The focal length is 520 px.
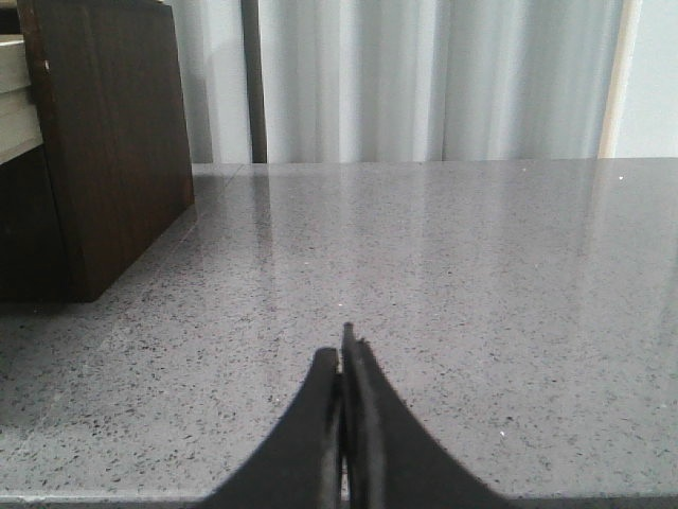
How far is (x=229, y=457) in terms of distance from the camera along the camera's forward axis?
23.8 cm

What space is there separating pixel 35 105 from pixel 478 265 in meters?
0.336

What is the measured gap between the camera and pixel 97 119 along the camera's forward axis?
1.241ft

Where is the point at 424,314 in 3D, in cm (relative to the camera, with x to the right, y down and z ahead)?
(6.0, 4.9, 35.6)

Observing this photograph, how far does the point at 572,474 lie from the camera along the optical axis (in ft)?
0.743

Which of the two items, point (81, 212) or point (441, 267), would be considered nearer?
point (81, 212)

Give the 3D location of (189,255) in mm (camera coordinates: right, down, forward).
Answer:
(-128, 11, 455)

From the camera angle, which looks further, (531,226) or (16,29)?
(531,226)

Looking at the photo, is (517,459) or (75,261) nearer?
(517,459)

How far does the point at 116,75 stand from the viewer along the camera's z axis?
404mm

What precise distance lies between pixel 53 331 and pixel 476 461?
26.8 centimetres

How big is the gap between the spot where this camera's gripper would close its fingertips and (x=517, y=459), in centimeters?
15.6

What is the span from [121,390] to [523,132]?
0.690 m

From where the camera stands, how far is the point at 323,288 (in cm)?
39.3

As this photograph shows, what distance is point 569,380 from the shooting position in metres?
0.288

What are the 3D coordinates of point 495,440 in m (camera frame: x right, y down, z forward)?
(0.075, 0.093, 0.246)

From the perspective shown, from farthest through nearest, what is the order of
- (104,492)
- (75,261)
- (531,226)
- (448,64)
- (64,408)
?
(448,64)
(531,226)
(75,261)
(64,408)
(104,492)

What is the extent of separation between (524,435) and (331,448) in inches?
8.05

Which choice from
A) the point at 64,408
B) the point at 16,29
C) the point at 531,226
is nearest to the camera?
the point at 64,408

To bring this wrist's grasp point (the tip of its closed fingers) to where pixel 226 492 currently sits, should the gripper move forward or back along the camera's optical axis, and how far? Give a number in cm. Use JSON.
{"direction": "back", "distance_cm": 5.2}

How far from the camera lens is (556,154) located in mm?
802

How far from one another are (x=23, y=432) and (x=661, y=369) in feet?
1.104

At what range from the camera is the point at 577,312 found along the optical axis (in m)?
0.357

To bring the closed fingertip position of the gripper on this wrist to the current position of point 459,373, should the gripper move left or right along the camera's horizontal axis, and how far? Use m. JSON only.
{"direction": "right", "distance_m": 0.066}

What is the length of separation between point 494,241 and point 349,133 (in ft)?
1.167

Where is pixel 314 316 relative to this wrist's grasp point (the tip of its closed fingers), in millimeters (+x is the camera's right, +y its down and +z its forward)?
(-18, 19, 238)

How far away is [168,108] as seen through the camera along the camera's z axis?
20.45 inches
